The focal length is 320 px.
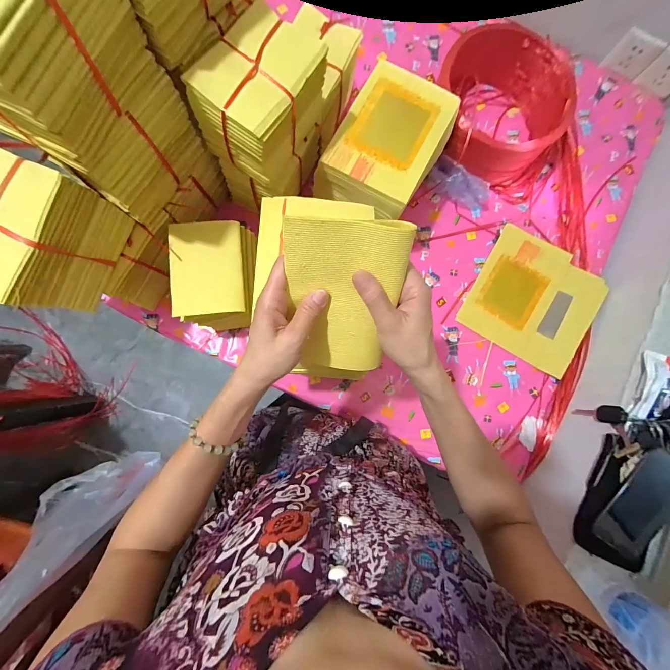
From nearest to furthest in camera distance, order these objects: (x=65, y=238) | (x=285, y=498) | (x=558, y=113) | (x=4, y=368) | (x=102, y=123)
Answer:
(x=285, y=498) → (x=102, y=123) → (x=65, y=238) → (x=558, y=113) → (x=4, y=368)

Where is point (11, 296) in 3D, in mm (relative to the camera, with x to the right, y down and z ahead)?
(-371, -44, 368)

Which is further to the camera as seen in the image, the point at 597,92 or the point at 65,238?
the point at 597,92

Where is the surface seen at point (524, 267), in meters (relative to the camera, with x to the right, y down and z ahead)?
(0.414, -0.147, 0.701)

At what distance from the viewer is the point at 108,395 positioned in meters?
1.330

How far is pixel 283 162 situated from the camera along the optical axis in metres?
0.528

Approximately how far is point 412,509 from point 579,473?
470 millimetres

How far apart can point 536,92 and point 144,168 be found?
801 millimetres

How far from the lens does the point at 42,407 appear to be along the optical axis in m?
1.061

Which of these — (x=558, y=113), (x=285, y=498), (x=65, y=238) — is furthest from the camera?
(x=558, y=113)

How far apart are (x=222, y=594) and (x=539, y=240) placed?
2.641 feet

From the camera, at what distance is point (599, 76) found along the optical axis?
768 millimetres

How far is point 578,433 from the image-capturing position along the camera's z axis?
594 millimetres

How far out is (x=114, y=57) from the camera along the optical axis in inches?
13.46

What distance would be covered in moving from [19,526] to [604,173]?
183.9 centimetres

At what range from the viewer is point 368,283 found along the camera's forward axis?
0.290 metres

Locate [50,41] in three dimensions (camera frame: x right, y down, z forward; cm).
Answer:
(-25.2, -25.9, 28.3)

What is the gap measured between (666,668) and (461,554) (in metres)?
0.366

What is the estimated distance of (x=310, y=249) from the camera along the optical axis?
283 mm

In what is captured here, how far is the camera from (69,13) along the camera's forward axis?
0.289 m

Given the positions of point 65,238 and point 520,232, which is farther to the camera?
point 520,232

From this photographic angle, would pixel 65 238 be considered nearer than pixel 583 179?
Yes

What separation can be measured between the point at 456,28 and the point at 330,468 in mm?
986
